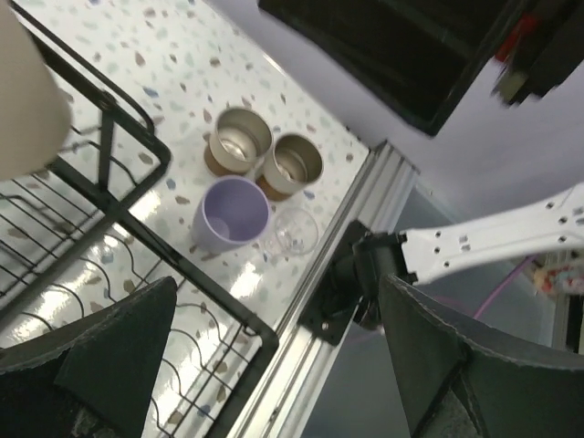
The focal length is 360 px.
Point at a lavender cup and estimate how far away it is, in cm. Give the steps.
Pixel: (231, 212)
Edges: (192, 232), (265, 195)
Size in pixels = √((265 − 192)² + (232 − 195)²) = 82 px
True size ≈ 9.6 cm
Depth = focal length × true size ÷ size in pixels = 360 × 9.6 ÷ 82 = 42.1 cm
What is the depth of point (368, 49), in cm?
11.5
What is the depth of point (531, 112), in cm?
52.5
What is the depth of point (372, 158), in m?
0.69
